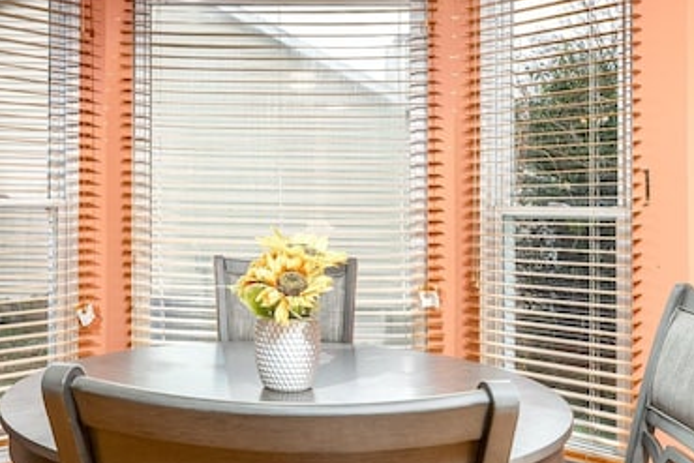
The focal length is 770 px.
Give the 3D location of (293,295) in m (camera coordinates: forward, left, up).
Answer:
(1.66, 0.12, -0.14)

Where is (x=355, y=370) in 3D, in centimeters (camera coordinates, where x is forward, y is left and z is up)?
(193, -2, -34)

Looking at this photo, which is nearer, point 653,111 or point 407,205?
point 653,111

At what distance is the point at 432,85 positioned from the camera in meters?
3.17

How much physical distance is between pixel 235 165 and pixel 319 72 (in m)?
0.52

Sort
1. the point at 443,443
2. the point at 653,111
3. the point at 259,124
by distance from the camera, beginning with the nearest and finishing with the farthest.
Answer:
the point at 443,443 < the point at 653,111 < the point at 259,124

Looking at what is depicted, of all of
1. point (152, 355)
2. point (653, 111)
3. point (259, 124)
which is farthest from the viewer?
point (259, 124)

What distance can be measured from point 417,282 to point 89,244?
1358mm

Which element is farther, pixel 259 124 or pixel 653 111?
pixel 259 124

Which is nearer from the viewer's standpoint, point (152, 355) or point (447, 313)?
point (152, 355)

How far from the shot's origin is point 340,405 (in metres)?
0.78

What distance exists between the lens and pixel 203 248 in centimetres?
315

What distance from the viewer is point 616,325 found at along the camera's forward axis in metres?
2.81

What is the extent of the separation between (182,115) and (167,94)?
109mm

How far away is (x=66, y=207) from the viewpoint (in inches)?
119

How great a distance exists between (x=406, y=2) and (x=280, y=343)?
1.95m

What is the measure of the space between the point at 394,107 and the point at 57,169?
1390 mm

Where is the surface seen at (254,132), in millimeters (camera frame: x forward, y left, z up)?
(3163, 387, 413)

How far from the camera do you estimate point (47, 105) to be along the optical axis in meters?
2.98

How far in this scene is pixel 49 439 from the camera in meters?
1.31

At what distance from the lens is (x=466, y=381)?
183 cm

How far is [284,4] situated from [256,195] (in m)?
0.80

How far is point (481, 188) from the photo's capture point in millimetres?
3127
